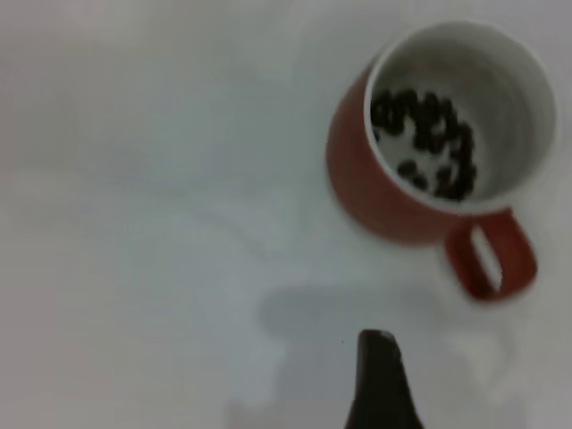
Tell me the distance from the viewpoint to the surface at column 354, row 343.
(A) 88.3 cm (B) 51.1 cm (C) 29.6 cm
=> C
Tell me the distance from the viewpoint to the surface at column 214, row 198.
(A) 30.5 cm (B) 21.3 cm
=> A
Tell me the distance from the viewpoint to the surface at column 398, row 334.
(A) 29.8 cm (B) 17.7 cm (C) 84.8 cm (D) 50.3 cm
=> A
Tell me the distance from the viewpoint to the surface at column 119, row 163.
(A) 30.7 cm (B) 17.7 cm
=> A
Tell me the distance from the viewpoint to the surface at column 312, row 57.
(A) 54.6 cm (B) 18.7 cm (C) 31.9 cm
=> C
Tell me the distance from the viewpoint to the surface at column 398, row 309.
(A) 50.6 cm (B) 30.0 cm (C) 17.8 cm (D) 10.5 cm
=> B
